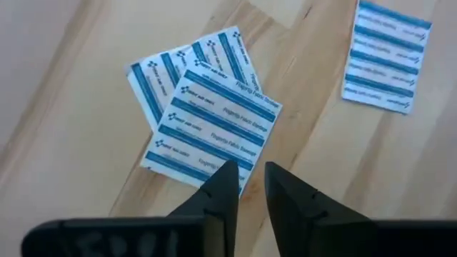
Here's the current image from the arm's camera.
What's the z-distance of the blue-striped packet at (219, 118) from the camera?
About 13.1 cm
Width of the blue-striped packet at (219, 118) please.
About 6.0 cm
